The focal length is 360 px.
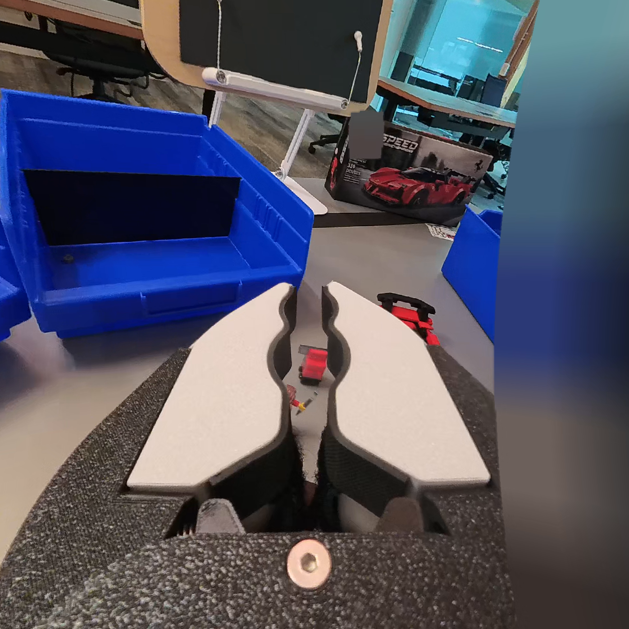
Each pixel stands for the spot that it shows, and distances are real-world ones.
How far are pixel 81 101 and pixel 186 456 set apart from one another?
1.568 ft

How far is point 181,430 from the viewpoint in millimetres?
73

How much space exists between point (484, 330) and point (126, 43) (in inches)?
71.31

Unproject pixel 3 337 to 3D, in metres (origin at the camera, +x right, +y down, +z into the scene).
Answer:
(-0.209, 0.015, 0.242)

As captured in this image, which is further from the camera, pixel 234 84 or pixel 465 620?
pixel 234 84

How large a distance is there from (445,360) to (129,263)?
1.150 ft

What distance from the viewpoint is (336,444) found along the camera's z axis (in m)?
0.072

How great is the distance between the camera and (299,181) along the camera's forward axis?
0.701 metres

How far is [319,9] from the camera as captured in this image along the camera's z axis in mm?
461

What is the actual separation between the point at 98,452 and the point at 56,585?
22 millimetres

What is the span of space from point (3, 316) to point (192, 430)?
22.6 cm

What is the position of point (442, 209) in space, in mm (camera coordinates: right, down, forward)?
(248, -204, 705)

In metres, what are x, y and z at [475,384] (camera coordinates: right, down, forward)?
(0.037, 0.016, 0.083)

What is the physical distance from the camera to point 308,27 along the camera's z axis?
462 millimetres

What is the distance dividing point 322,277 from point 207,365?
0.370 meters

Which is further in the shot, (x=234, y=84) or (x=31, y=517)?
(x=234, y=84)

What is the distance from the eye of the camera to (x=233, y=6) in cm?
40.6

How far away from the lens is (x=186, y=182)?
371 millimetres

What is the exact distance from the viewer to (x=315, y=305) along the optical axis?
401 mm

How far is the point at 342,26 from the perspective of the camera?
19.28 inches
